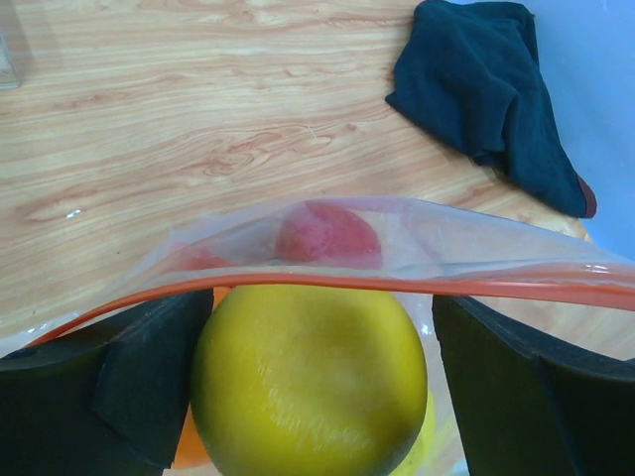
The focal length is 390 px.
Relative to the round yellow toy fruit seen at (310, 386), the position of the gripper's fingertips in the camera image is higher.
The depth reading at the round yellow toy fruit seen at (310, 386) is 4 in.
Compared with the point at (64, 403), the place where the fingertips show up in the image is higher.
